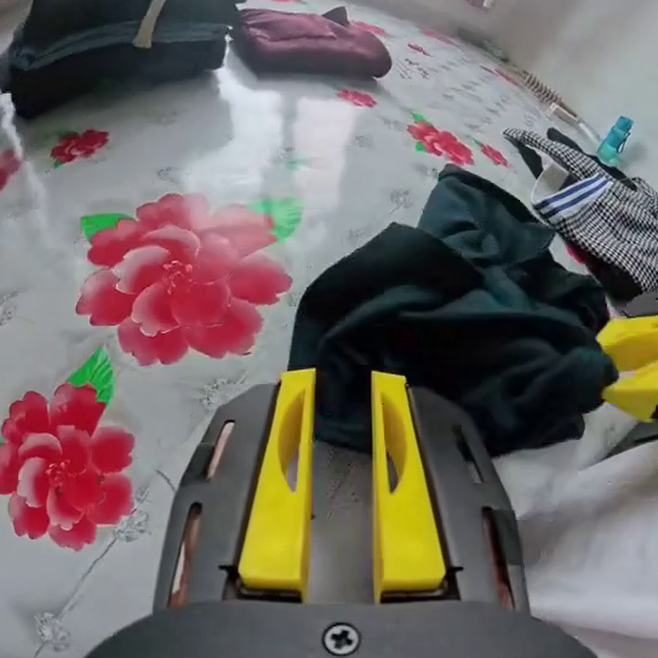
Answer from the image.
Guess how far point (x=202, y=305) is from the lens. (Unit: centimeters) 29.3 cm
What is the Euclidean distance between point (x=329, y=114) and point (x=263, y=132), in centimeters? 13.9 cm
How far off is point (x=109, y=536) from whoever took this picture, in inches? 7.3 in
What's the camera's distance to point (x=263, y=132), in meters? 0.438 m
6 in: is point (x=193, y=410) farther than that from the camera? Yep
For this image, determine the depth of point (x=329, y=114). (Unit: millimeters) 510 mm
